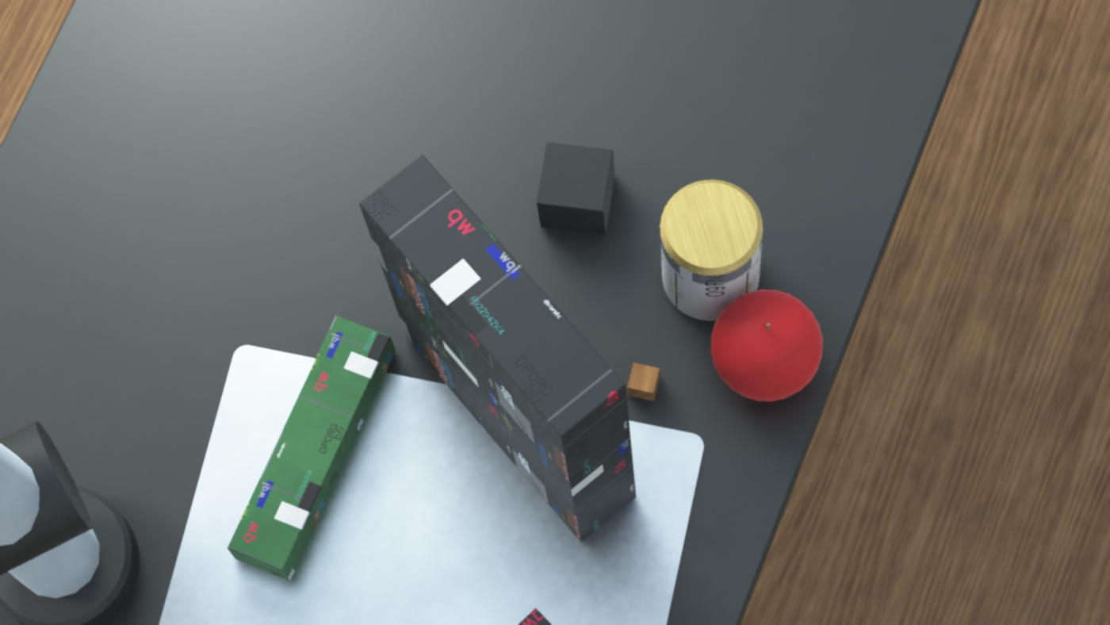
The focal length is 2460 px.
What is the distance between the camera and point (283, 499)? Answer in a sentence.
That's 1.81 metres.
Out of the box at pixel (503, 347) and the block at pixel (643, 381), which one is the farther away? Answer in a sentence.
That's the block.
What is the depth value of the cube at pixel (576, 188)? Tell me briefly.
1.86 metres from the camera.
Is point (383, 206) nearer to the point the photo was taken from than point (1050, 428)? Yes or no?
Yes.
